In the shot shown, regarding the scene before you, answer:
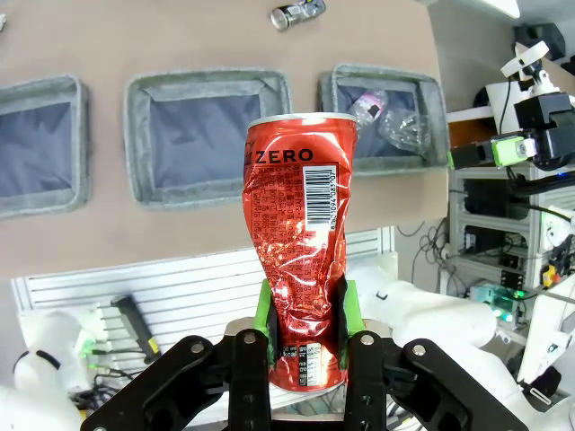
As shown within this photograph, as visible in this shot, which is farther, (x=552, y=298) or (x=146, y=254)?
(x=552, y=298)

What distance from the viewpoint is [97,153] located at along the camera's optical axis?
0.511 meters

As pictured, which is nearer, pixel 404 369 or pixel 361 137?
pixel 404 369

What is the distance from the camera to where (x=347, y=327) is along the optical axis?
4.62 inches

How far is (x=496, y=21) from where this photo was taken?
6.690 feet

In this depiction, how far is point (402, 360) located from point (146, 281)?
2.355 ft

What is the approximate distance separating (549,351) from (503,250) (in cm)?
77.8

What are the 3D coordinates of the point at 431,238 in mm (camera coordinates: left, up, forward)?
(-876, -114, 1918)

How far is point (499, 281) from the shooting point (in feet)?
4.894

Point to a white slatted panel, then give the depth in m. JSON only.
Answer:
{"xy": [180, 288], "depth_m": 0.727}

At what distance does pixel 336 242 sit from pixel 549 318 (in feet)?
6.063

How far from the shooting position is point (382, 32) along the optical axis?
672 mm

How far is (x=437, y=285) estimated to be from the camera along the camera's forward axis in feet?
6.510

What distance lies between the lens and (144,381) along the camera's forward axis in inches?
3.34

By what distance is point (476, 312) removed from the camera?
1.841 ft

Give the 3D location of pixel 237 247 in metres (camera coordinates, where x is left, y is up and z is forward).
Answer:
(0.104, -0.052, 0.622)

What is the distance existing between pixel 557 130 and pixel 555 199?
60.66 inches

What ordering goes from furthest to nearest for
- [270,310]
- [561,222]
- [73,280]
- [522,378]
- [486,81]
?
[486,81], [522,378], [561,222], [73,280], [270,310]
